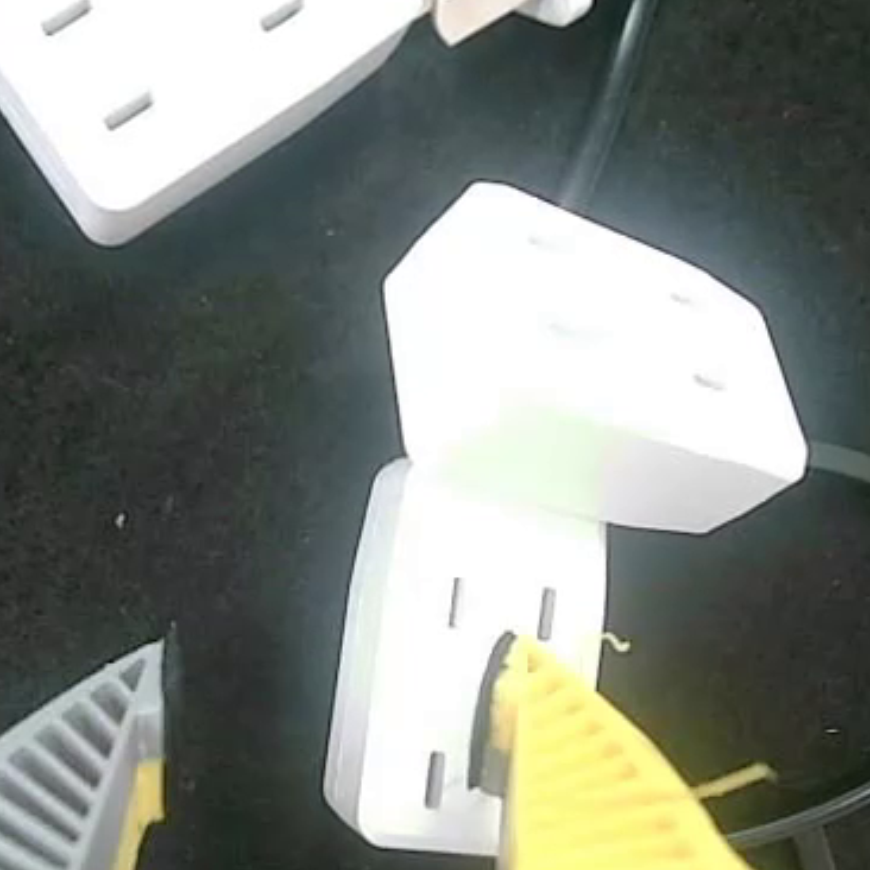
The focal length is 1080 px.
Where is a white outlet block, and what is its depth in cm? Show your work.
Location: (455, 574)
Opposite edges: (430, 848), (499, 504)
Span in the image = sqrt((499 - 430)^2 + (848 - 504)^2) = 351 px
True span: about 4.3 cm
Depth = focal length * true span / span in the image = 1080 * 4.3 / 351 = 13.2 cm
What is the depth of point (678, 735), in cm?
16.2
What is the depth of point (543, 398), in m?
0.12
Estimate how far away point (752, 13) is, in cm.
16.9
